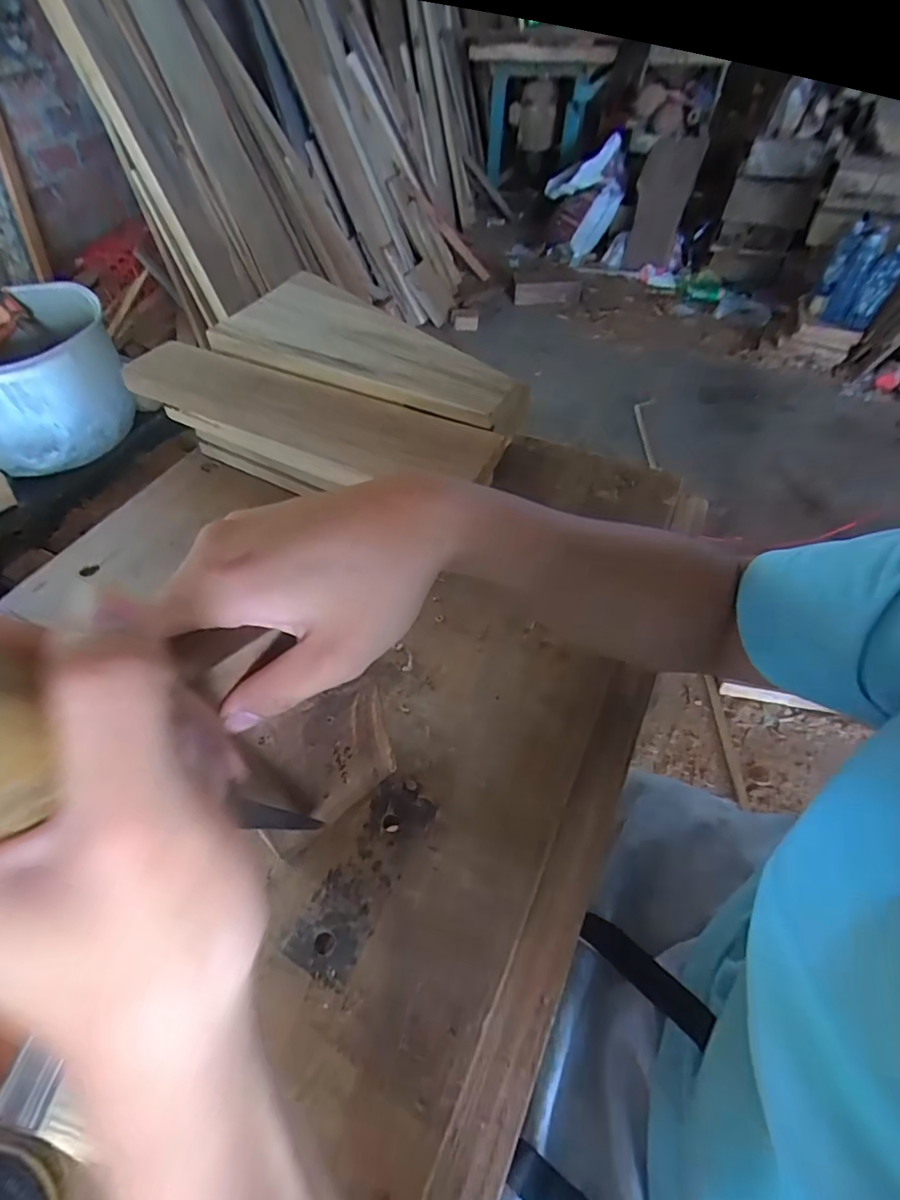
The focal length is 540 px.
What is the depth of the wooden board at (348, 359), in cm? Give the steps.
Edges: (222, 320), (525, 408)
Real size ~ 30.3 cm
Size in the image = sqrt((525 - 222)**2 + (408 - 320)**2) = 316 px
Depth = focal length * real size / size in the image = 540 * 30.3 / 316 = 51.8 cm
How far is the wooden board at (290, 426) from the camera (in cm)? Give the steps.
Edges: (123, 378), (488, 482)
Real size ~ 33.6 cm
Size in the image = sqrt((488 - 123)**2 + (482 - 378)**2) = 380 px
Depth = focal length * real size / size in the image = 540 * 33.6 / 380 = 47.7 cm
